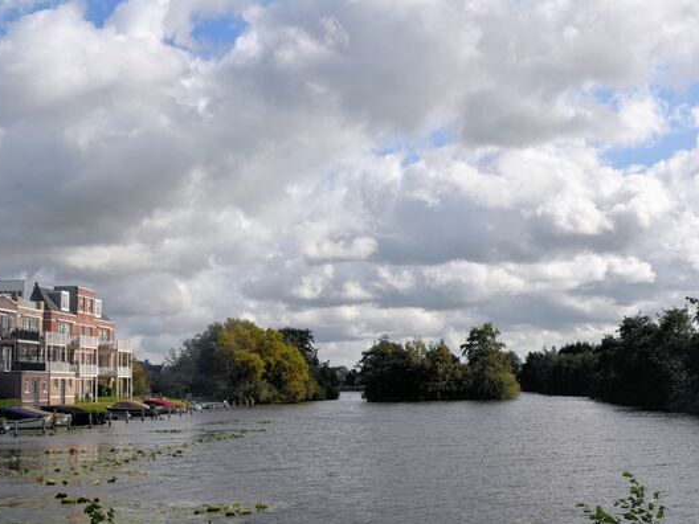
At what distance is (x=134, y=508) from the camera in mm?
33446

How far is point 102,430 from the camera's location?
8073 centimetres

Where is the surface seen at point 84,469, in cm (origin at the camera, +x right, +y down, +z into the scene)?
(-1284, 1003, 4592)

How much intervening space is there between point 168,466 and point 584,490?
21.4 metres

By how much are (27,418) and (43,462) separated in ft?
95.1

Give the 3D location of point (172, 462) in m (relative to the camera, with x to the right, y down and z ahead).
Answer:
(-9.49, 10.78, 50.84)

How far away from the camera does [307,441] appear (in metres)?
68.8

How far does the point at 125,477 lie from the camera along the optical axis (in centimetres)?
4308

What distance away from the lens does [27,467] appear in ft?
154

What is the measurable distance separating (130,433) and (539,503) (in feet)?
159

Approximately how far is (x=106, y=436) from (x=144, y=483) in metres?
33.7

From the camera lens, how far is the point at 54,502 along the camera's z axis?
113 feet

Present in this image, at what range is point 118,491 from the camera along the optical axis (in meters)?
38.1

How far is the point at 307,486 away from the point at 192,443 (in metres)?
25.4

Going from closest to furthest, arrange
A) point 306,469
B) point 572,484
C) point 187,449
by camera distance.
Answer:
1. point 572,484
2. point 306,469
3. point 187,449

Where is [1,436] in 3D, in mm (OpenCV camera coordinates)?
(-26516, 13293, 72672)

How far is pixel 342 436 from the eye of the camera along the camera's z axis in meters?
74.4

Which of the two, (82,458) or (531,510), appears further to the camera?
(82,458)

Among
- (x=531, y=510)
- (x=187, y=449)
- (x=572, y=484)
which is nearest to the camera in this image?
(x=531, y=510)

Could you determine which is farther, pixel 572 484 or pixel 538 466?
pixel 538 466

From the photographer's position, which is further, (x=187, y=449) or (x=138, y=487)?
(x=187, y=449)

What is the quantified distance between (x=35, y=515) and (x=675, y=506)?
899 inches

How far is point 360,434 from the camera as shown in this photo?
7602 cm
